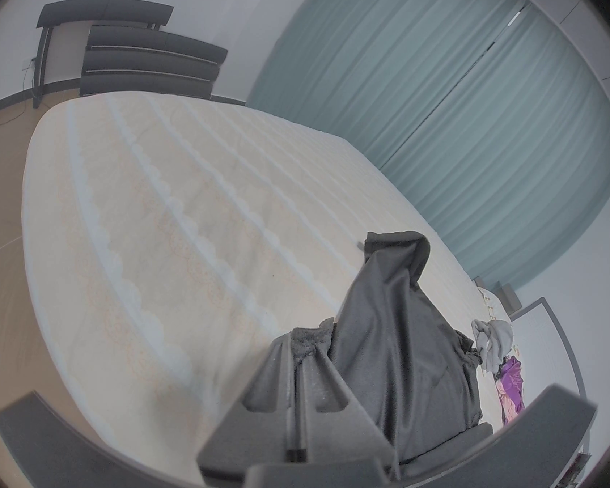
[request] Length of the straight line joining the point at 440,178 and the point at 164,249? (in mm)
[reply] ~1687 millimeters
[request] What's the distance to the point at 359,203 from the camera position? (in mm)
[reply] ~463 millimeters
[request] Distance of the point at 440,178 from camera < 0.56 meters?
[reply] no
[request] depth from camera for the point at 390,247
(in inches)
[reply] ~11.8 inches
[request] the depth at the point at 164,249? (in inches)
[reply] ~5.3 inches
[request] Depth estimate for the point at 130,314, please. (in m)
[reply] ~0.095 meters
